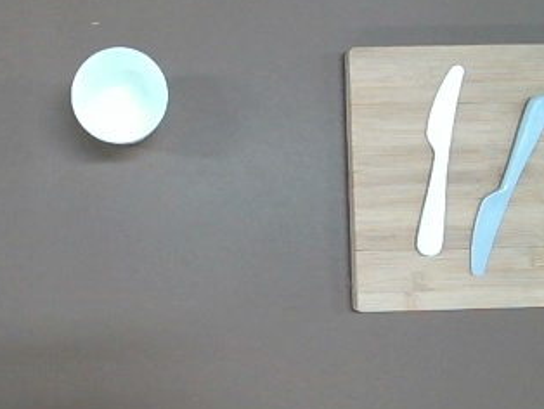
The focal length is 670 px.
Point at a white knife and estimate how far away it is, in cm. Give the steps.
Location: (440, 116)
Edges: (426, 255), (448, 69)
Size in pixels = sqrt((448 - 426)**2 + (255 - 69)**2) = 187 px
True size ~ 16.9 cm
Distance from the camera = focal length * true size / size in pixels = 670 * 16.9 / 187 = 60.6 cm
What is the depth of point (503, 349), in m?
0.613
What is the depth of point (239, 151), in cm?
61.4
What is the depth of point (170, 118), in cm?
61.3
